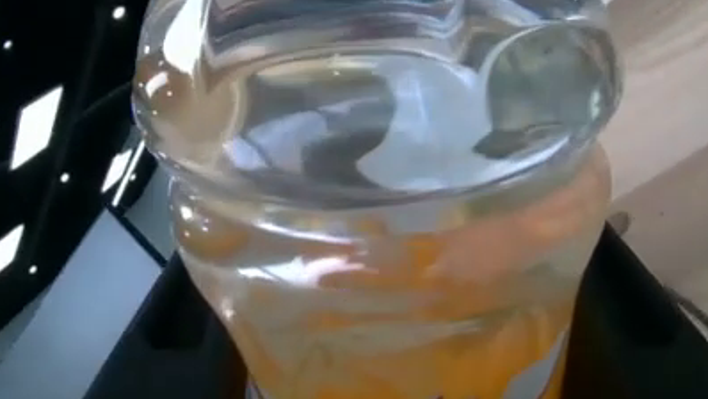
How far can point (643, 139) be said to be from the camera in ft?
1.488

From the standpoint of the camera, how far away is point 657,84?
424mm

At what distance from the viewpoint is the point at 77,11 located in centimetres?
312.2

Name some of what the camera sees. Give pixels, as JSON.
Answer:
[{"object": "bottle", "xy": [386, 196]}]

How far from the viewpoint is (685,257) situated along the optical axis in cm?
38.2

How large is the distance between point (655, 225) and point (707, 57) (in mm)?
122

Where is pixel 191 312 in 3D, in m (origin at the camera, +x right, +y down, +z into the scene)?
(-0.025, 0.017, 0.088)

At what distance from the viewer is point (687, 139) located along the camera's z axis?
0.441 meters

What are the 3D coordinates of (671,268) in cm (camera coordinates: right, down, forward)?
(21.0, 4.5, 38.8)

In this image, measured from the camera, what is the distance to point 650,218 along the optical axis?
444 millimetres

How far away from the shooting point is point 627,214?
476mm

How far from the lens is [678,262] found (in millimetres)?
385
